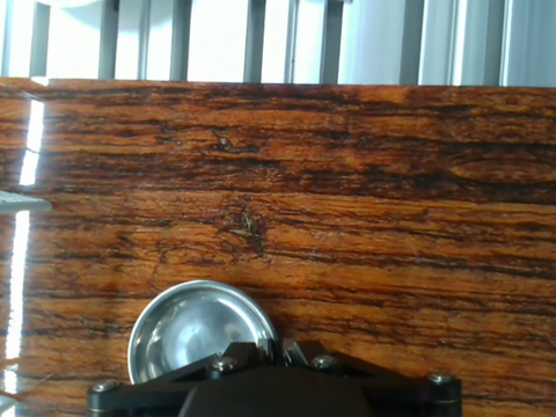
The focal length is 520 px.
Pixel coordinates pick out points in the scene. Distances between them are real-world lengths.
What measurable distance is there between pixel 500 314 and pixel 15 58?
29.1 centimetres

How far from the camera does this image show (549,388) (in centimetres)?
25.3

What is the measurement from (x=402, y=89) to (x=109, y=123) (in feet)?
0.513

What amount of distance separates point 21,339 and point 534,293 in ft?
0.891

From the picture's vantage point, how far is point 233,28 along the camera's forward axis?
276mm

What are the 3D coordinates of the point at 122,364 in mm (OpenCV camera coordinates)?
(-84, 84, 286)

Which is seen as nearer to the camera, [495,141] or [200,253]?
[495,141]

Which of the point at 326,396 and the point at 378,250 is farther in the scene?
the point at 378,250

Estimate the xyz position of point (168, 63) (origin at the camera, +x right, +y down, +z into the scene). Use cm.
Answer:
(-5.9, -7.8, 28.1)

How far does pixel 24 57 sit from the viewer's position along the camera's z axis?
11.55 inches

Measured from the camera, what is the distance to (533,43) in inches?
9.98

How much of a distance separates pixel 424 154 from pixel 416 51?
5.2 cm

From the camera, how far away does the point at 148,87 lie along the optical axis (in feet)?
0.924

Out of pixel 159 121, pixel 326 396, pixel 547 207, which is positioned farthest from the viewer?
pixel 159 121

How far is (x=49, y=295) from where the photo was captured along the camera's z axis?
0.292 meters

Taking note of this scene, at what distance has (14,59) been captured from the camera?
0.966 ft

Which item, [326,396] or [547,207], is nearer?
[326,396]

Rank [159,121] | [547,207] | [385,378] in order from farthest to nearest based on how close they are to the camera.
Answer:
[159,121] > [547,207] > [385,378]

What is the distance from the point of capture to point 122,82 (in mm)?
284

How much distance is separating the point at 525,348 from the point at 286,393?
0.192 meters

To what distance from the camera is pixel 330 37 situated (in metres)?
0.268

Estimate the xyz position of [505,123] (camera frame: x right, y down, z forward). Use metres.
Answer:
(0.111, -0.042, 0.254)

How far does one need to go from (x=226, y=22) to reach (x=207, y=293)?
0.464ft
